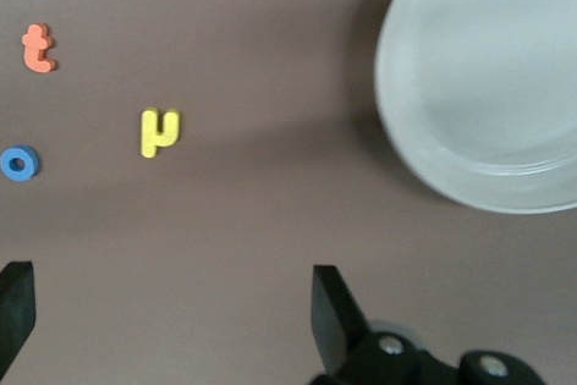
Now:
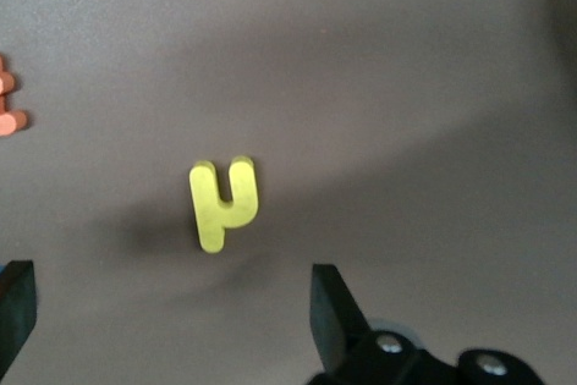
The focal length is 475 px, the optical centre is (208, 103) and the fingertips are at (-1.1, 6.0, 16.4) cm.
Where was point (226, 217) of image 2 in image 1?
[158, 140]
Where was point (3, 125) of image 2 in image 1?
[42, 66]
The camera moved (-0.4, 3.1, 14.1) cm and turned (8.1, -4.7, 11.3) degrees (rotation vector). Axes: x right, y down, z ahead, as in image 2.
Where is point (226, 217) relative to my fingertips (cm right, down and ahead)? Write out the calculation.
In image 1: (158, 140)
Lens distortion: small, but the shift is too small to rely on once the turn is undone
Depth by eye: about 17.4 cm
Right of the camera = (x - centre x) * depth / focal length = (226 - 208) * 17.4 / 475 = 0.7 cm
Down from the camera = (y - centre y) * depth / focal length = (217 - 103) * 17.4 / 475 = 4.2 cm
Offset = (right, down, depth) - fingertips = (0.7, 4.2, 17.4) - (-1.1, 6.0, 16.4) = (1.8, -1.8, 1.0) cm
Is that point where the fingertips would close? maybe
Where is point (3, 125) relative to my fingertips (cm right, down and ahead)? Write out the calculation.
In image 1: (42, 66)
Lens distortion: small
With the camera's turn undone = (42, 66) rotated by (-8.1, 4.7, -11.3) degrees = (87, 162)
Parallax in x = 87 - 3 = 84 px
Pixels from centre = 87 - 208 = -121 px
Depth = (focal length * move right - pixels from centre * move ahead) / parallax = (475 * (-0.4) - (-121) * 14.1) / 84 = (-190 - (-1706.1)) / 84 = 1516.1 / 84 = 18.0 cm
Right of the camera = (x - centre x) * depth / focal length = (3 - 208) * 18.0 / 475 = -7.8 cm
Down from the camera = (y - centre y) * depth / focal length = (125 - 103) * 18.0 / 475 = 0.8 cm
Offset = (right, down, depth) - fingertips = (-7.8, 0.8, 18.0) - (-1.1, 6.0, 16.4) = (-6.7, -5.2, 1.6) cm
Is that point where the fingertips would close? no
